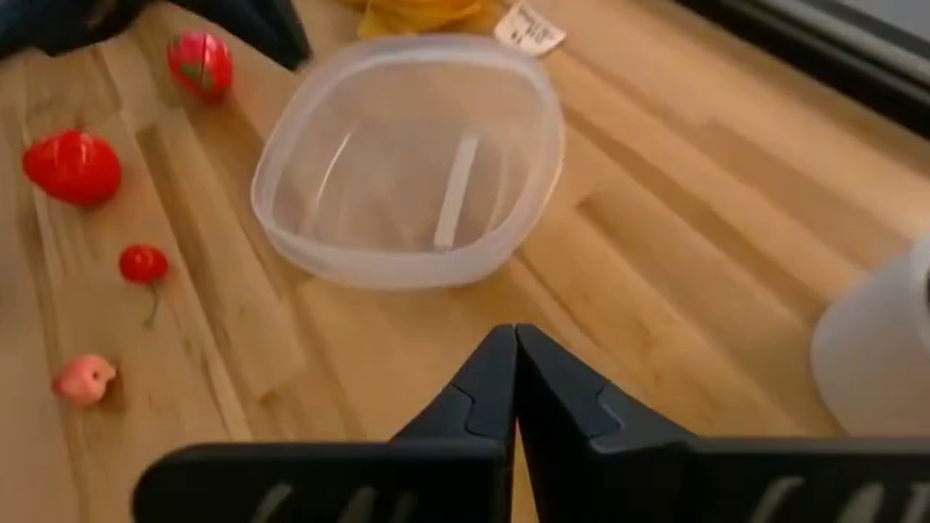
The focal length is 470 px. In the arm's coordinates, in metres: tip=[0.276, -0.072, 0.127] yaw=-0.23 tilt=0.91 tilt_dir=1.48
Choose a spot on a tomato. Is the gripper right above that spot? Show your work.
Tomato: pixel (73, 167)
Spot straight below the gripper: (548, 449)
Gap right in the picture ≈ -0.323 m
Gap up in the picture ≈ 0.194 m
Picture right, in the arm's axes = (cos(yaw), sin(yaw)) = (cos(-0.23), sin(-0.23)) = (0.974, -0.228)
Picture up, in the arm's axes = (-sin(yaw), cos(yaw)) = (0.228, 0.974)
Move = gap right × picture right + gap up × picture up = -0.323 × (0.974, -0.228) + 0.194 × (0.228, 0.974) = (-0.270, 0.263) m
New position = tip + move = (0.276, -0.072) + (-0.270, 0.263) = (0.006, 0.191) m
Length of the move = √((-0.270)² + 0.263²) = 0.377 m
Lined up (within 0.02 m)? 0.377 ≥ 0.02, so no
